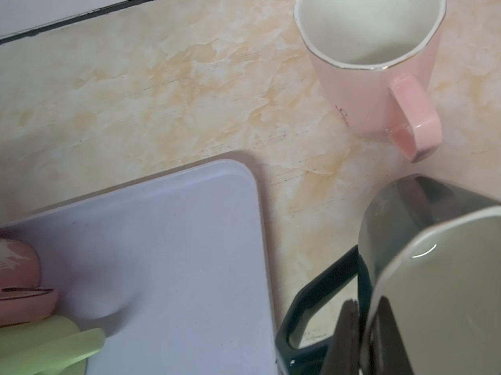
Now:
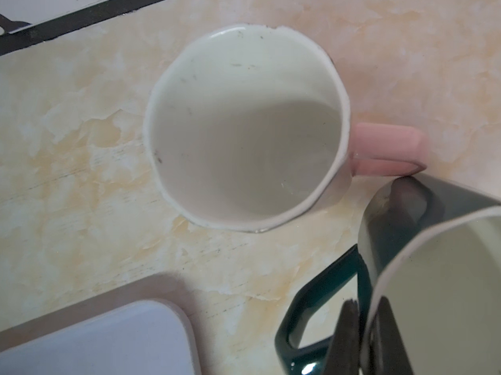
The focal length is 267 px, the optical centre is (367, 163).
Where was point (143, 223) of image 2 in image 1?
[226, 114]
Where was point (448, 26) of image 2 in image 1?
out of view
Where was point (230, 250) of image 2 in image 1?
[294, 135]
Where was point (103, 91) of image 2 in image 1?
[206, 27]
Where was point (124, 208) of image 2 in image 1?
[212, 103]
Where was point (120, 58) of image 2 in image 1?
[221, 6]
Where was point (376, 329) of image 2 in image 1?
on the gripper
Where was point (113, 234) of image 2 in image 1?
[202, 121]
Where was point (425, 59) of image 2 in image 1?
[460, 4]
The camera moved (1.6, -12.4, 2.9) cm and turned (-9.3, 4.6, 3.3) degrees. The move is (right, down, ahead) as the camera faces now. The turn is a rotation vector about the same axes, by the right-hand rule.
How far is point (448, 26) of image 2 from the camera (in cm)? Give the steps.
Same point in image 1: out of view, so can't triangulate
Estimated depth ≈ 23.9 cm
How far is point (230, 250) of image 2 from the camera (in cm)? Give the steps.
Same point in image 1: (294, 135)
Lens distortion: small, but non-square pixels can throw off triangulation
Estimated depth ≈ 21.0 cm
